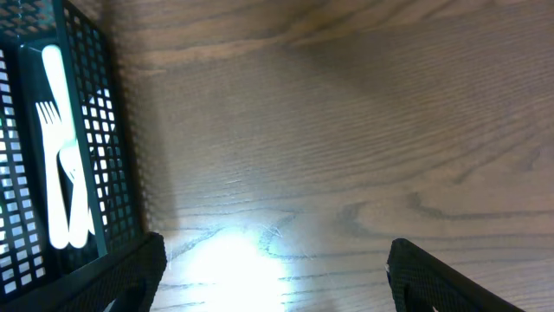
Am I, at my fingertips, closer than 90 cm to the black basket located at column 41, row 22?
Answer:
yes
